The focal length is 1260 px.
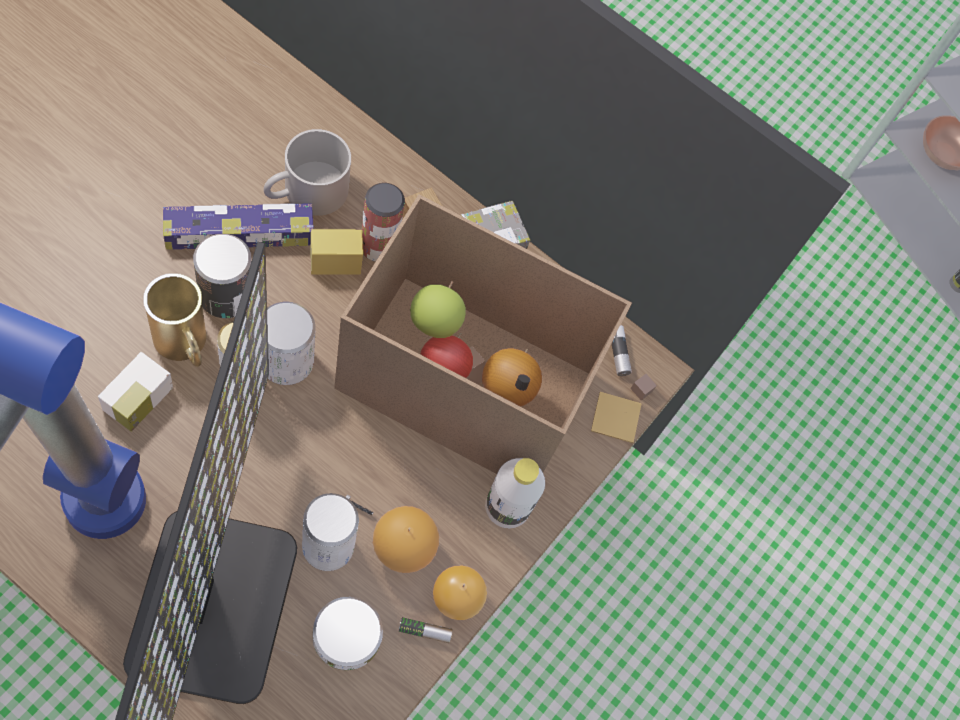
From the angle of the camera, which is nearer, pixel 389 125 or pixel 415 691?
pixel 415 691

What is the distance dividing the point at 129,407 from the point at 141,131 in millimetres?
452

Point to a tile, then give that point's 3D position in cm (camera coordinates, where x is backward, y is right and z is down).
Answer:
(616,417), at (-173.5, 18.8, 7.9)

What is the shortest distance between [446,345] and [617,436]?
0.931ft

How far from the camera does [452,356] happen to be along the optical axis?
1610 mm

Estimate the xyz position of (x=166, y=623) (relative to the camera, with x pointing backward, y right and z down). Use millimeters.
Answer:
(-1174, -292, 246)

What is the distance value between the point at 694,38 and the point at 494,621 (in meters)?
1.48

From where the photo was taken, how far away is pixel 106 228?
5.735ft

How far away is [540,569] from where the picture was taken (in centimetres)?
239.7

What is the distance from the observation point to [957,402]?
8.775 feet

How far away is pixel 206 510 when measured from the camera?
1273 millimetres

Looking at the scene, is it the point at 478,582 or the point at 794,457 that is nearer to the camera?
the point at 478,582

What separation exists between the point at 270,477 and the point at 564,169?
0.71 meters

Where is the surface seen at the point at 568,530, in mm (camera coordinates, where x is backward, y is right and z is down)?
(-2436, 171, 330)

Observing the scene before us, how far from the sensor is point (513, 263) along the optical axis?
1.61 m

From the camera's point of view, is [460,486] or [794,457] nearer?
[460,486]

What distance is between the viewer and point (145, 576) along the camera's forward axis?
1561mm

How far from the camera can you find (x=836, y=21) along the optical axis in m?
3.06
